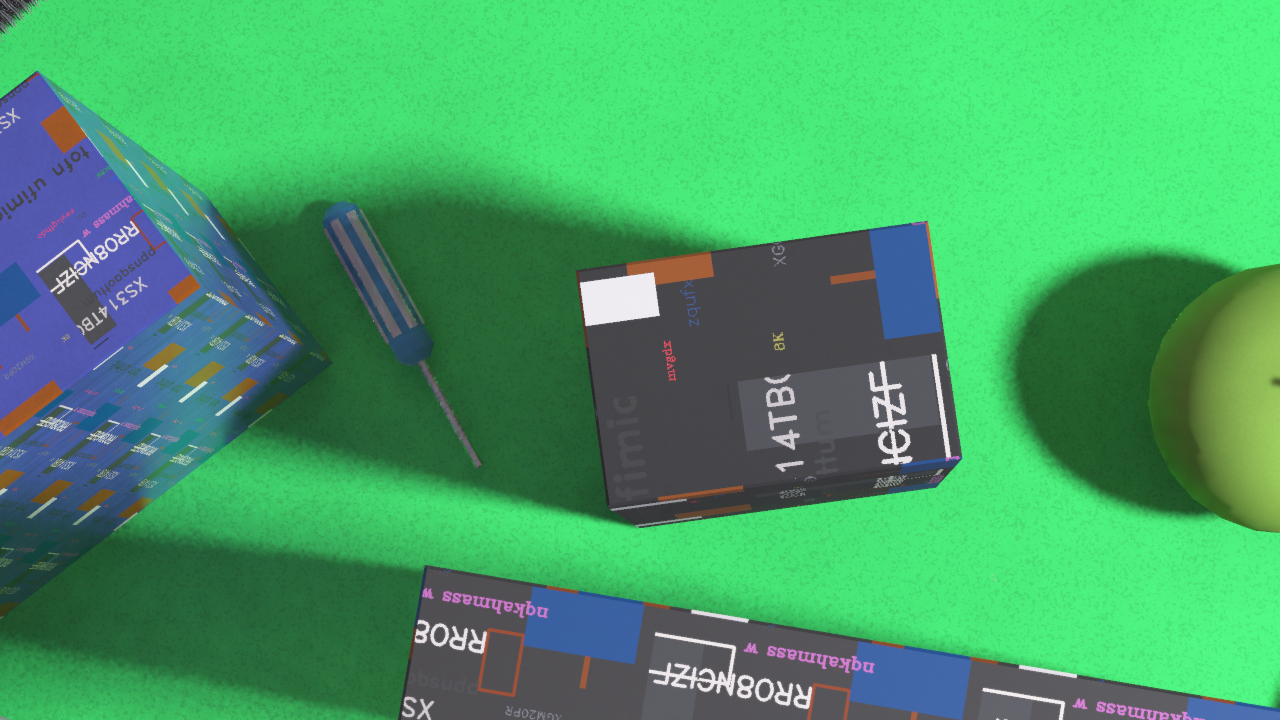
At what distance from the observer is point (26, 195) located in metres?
0.768

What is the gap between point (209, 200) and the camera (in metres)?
0.985

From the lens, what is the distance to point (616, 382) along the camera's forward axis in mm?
812

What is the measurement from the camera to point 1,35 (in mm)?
997

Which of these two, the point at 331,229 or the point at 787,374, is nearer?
the point at 787,374

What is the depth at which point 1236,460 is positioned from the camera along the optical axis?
0.897 meters

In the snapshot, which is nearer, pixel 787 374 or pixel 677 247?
pixel 787 374

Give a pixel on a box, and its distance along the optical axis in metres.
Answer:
(770,375), 0.810 metres

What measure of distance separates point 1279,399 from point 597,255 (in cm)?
22.5

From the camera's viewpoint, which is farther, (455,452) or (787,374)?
(455,452)

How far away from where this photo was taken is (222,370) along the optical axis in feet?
2.864

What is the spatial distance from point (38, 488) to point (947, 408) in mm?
252

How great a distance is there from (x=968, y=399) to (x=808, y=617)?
0.086 meters

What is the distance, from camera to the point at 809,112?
0.980 meters

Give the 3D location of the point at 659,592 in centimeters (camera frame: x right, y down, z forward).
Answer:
(0.6, 7.4, 96.9)

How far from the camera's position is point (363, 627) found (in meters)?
0.973

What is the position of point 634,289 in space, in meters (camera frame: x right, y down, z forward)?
(-0.001, -0.019, 0.814)

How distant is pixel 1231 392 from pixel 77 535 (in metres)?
0.354
